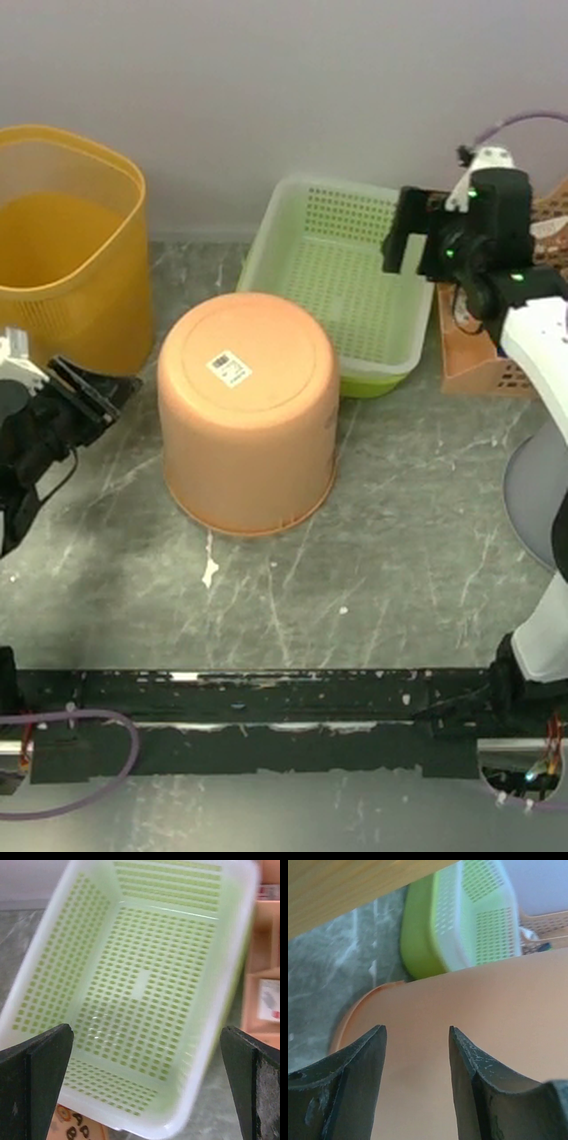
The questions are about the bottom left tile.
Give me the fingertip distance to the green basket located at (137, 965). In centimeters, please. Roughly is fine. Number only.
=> 28
